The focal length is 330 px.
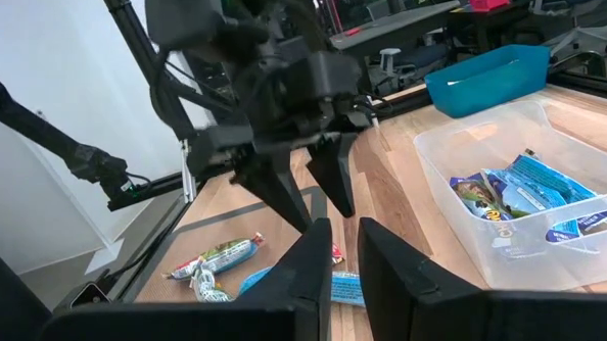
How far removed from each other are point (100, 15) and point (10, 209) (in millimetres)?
2012

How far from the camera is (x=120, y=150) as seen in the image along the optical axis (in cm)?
329.6

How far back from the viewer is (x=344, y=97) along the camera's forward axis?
284 millimetres

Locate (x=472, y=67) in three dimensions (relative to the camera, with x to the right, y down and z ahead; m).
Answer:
(0.349, -0.212, 0.672)

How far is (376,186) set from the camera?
491 millimetres

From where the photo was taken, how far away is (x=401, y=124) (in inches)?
27.05

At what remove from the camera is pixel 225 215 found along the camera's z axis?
59.3 centimetres

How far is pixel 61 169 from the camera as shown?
2719mm

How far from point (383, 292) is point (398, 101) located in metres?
0.76

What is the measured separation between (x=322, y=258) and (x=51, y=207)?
3.42 m

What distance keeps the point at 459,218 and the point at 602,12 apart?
166.18 inches

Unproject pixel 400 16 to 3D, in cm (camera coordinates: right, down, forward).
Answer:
(38.5, -61.2, 130.9)

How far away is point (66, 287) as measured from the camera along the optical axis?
8.283ft

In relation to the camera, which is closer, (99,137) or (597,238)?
(597,238)

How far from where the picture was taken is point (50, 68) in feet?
9.35

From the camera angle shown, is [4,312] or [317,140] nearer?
[317,140]
